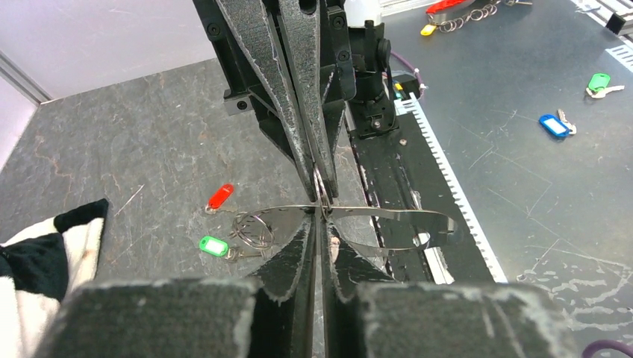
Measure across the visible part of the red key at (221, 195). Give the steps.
Physical size ≈ 4.8 cm
Endpoints: (210, 207), (231, 186)
Size in pixels = √((231 - 210)² + (207 - 186)²) = 30 px
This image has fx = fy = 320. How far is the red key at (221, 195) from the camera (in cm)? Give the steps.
Depth = focal length · physical size / size in pixels = 320 · 4.8 / 30 = 51.2 cm
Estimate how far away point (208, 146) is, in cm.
58.9
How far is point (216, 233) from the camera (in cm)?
47.9
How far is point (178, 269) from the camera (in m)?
0.456
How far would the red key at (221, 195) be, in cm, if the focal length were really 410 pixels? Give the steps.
Depth = focal length · physical size / size in pixels = 410 · 4.8 / 30 = 65.6 cm
